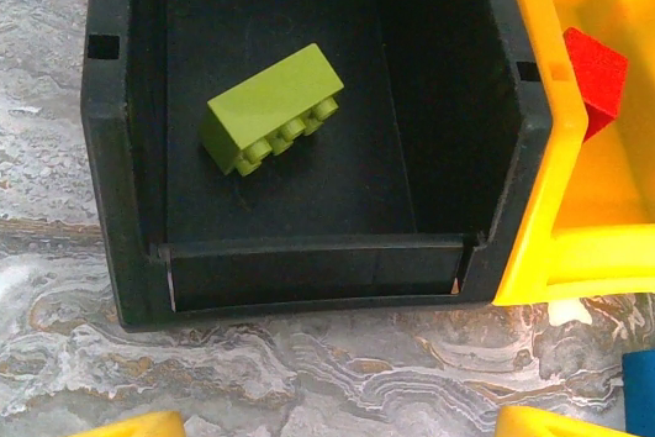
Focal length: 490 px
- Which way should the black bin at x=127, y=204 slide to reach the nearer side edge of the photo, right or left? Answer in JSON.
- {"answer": "left"}
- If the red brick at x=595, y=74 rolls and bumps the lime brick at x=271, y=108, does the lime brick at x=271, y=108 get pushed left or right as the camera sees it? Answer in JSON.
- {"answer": "left"}
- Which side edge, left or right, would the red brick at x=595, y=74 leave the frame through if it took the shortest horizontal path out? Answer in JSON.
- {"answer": "right"}
